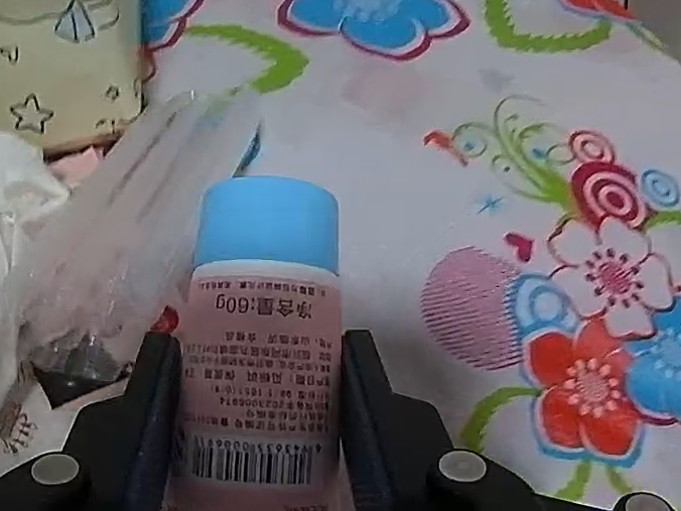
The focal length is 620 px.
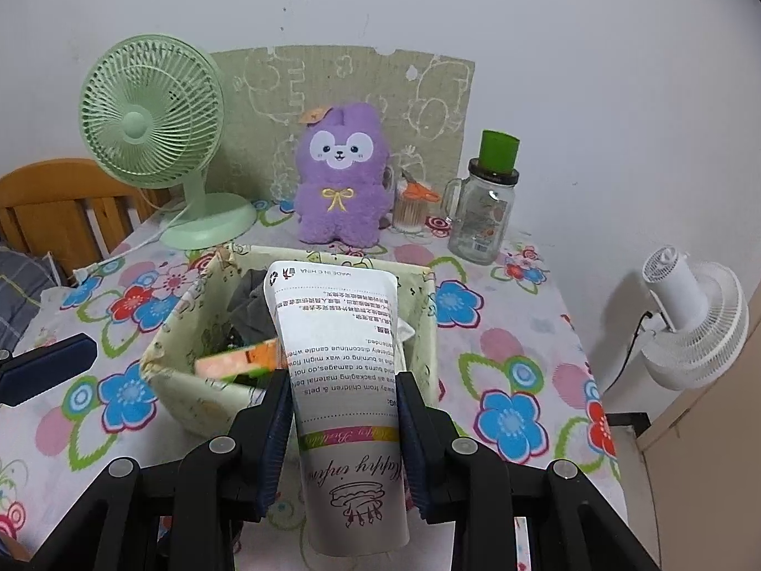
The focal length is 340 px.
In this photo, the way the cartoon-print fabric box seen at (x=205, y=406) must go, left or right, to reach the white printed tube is right.
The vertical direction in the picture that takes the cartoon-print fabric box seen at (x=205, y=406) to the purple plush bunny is up.
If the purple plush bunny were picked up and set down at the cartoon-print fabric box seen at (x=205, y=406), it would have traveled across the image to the left.
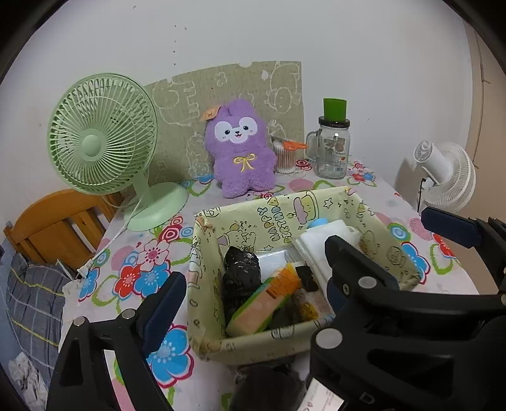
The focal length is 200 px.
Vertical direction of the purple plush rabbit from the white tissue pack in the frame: up
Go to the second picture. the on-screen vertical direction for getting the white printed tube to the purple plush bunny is up
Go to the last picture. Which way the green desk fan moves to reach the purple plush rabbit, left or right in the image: right.
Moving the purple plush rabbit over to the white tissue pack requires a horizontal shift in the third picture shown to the right.
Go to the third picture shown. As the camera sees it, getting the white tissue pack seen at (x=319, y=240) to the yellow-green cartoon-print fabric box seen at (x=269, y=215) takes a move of 4.5 cm to the left, 2.5 cm up and 5.4 cm forward.
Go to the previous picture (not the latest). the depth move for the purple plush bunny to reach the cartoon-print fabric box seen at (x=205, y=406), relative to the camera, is closer
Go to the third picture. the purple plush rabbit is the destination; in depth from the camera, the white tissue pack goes farther
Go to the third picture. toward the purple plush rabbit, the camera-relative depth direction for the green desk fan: farther
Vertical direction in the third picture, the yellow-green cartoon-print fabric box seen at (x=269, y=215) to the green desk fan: up.
